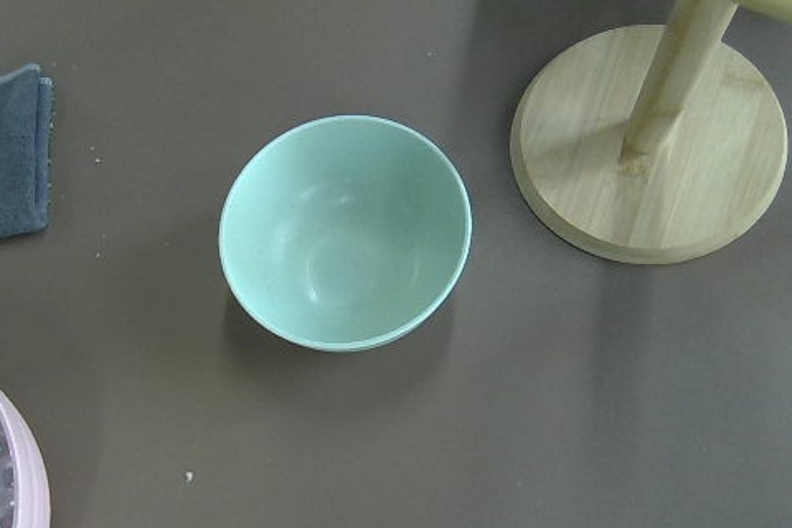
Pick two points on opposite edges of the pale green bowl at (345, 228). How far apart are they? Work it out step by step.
True span ≈ 13.3 cm
Edge pixels: (258, 320), (433, 145)
Span in the image = √((433 − 258)² + (320 − 145)²) = 247 px
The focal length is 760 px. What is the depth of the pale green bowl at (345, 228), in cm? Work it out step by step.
Distance from the camera = focal length × true span / span in the image = 760 × 13.3 / 247 = 40.9 cm
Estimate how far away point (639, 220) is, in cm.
42.6
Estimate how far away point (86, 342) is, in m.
0.48
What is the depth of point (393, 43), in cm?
49.8
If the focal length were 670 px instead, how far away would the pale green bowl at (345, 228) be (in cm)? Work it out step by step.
Distance from the camera = focal length × true span / span in the image = 670 × 13.3 / 247 = 36.1 cm
